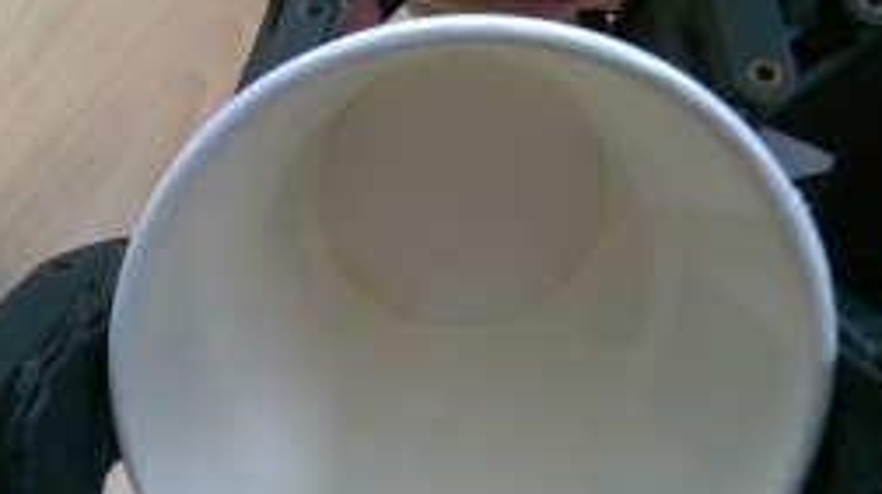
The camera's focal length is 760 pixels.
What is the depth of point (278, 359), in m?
0.103
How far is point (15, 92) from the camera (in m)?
0.322
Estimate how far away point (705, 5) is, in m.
0.119
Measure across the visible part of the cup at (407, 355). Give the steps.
Physical size ~ 6.9 cm
Edges: (113, 355), (834, 355)
Apparent size = 834 - 113 = 721 px
